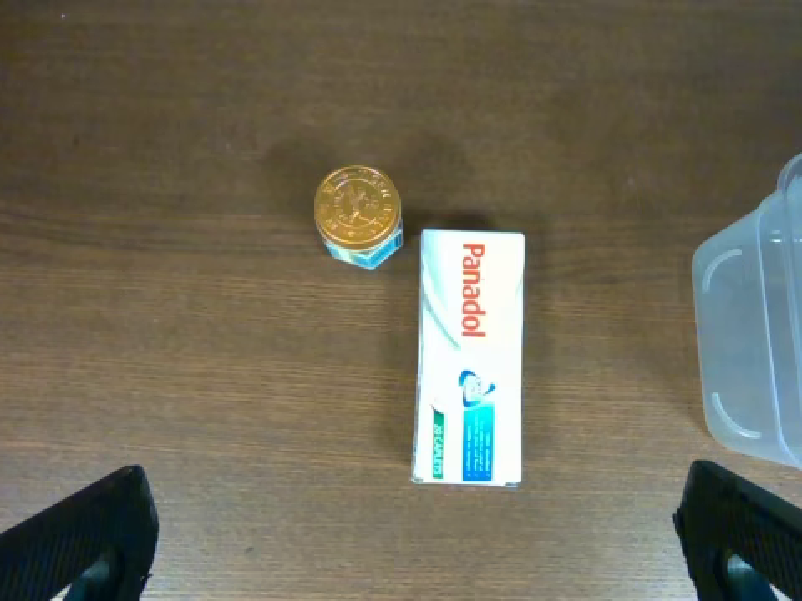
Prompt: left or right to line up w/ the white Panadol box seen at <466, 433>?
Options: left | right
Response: right

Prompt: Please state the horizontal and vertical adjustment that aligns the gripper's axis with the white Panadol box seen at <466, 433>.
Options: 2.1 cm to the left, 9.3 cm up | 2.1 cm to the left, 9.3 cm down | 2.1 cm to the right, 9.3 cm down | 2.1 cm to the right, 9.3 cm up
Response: 2.1 cm to the right, 9.3 cm down

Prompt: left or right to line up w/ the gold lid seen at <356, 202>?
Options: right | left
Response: left

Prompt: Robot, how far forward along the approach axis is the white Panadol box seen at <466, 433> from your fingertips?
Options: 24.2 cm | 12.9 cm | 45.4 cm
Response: 12.9 cm

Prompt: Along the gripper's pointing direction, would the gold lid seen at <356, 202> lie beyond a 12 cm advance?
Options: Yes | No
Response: Yes

